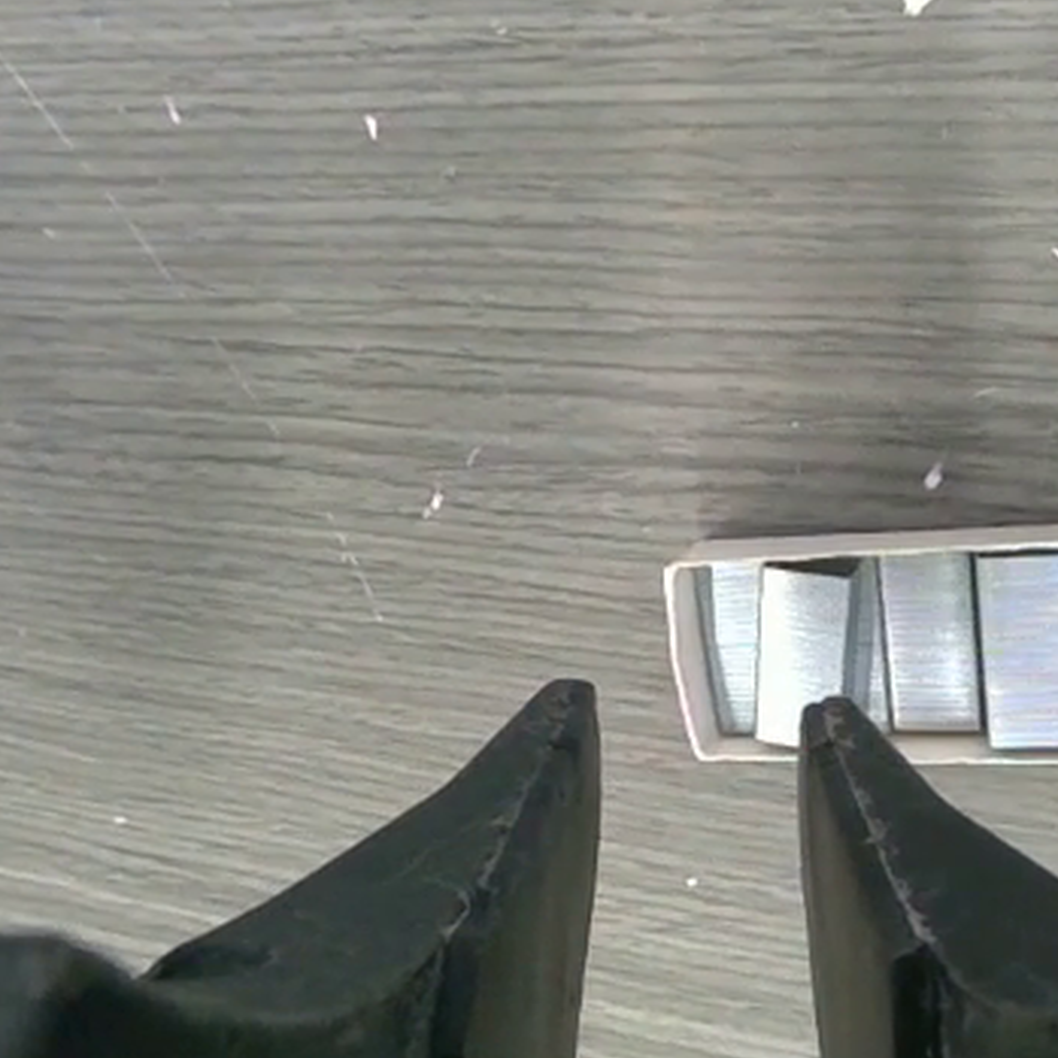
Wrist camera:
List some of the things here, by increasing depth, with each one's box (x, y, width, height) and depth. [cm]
- silver staple strip: [755, 567, 97, 179], 17.8 cm
- silver staple strip: [876, 552, 106, 182], 18.1 cm
- silver staple strip: [700, 564, 61, 173], 18.6 cm

